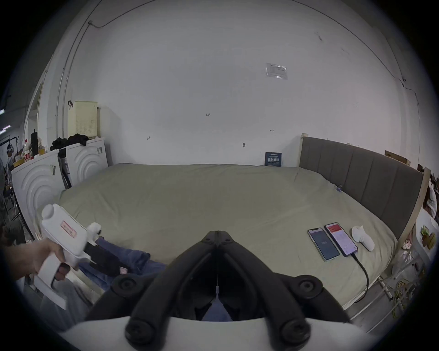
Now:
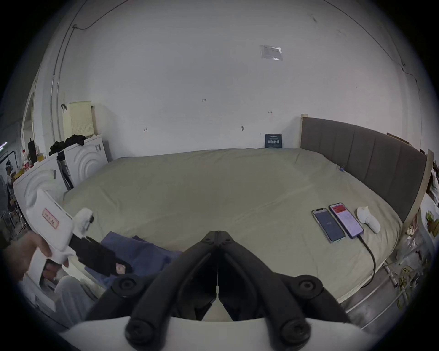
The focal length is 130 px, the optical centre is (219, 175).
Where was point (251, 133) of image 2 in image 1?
[251, 150]
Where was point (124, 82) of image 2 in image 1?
[132, 87]
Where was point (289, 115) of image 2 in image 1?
[290, 133]
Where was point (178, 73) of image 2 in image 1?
[185, 85]
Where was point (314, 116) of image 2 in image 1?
[314, 136]
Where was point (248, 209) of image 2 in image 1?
[247, 227]
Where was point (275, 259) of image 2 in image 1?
hidden
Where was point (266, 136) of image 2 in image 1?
[266, 153]
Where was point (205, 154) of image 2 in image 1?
[205, 168]
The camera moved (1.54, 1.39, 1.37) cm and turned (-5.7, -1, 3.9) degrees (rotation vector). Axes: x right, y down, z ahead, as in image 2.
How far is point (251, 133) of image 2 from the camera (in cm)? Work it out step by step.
Same point in image 1: (251, 150)
Lens distortion: small
With the camera's turn undone = (251, 150) rotated by (5.7, 1, -3.9) degrees = (252, 134)
Shift in x = 252 - 251 = 1 px, too small to triangulate
Estimated depth ~ 116.4 cm
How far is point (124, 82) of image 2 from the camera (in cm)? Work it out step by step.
Same point in image 1: (132, 87)
Lens distortion: too large to triangulate
Estimated depth ~ 91.1 cm
